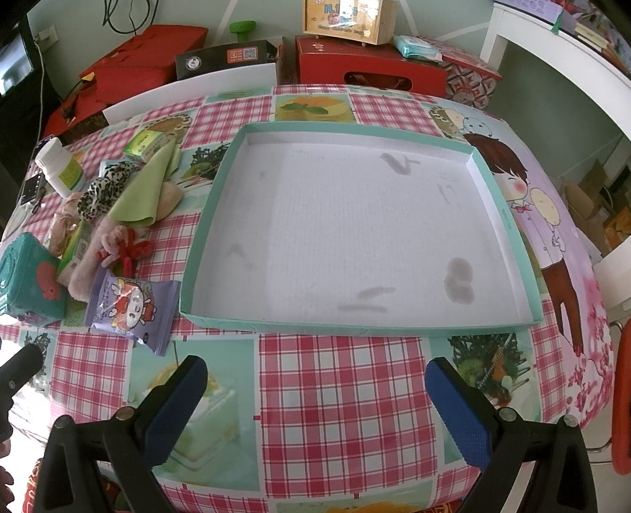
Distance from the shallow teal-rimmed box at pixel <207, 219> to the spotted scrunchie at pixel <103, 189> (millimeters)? Around 124 millimetres.
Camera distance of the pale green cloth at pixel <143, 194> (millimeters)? Around 213 millimetres.
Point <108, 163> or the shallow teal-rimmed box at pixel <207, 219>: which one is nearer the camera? The shallow teal-rimmed box at pixel <207, 219>.
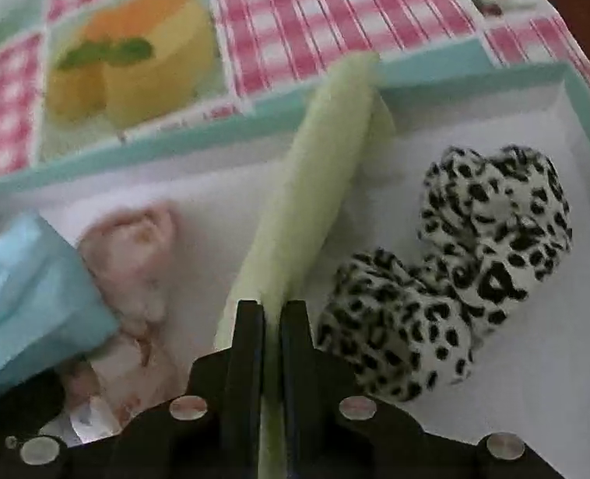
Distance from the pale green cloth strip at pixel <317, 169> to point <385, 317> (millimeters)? Around 50 millimetres.
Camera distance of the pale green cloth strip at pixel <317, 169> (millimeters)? Around 147 millimetres.
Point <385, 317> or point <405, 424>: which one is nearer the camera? Point <405, 424>.
